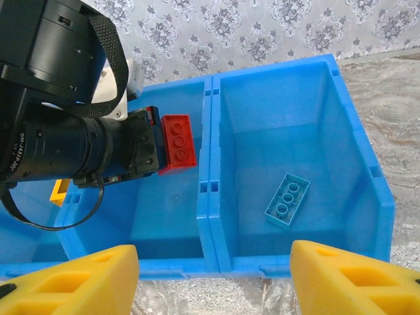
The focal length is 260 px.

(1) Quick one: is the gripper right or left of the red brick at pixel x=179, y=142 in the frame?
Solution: Right
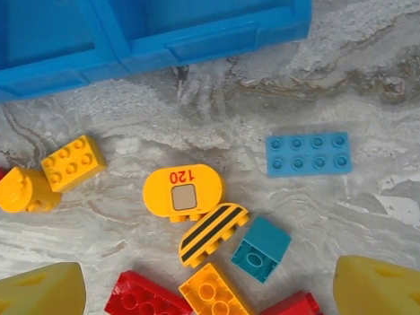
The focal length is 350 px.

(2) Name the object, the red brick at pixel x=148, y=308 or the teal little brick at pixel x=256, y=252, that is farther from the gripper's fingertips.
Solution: The red brick
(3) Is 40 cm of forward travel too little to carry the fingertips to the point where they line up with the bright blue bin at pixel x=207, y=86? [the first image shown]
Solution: No
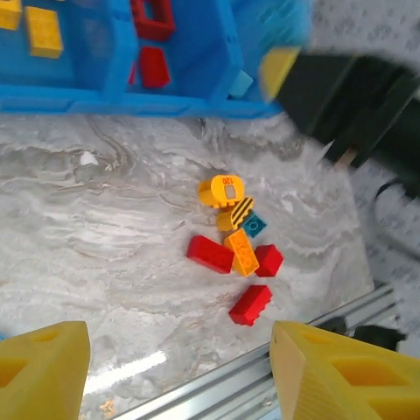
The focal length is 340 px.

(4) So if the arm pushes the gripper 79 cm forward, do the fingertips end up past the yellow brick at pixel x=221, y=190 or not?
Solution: Yes
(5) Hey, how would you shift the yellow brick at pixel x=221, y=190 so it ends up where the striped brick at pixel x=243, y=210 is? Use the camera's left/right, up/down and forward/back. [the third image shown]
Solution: Right: 3.3 cm, down: 2.8 cm, forward: 1.8 cm
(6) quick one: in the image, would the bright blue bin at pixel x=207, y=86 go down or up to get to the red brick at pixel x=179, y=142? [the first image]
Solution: Down
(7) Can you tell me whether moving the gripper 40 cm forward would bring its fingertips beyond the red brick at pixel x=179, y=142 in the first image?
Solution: Yes
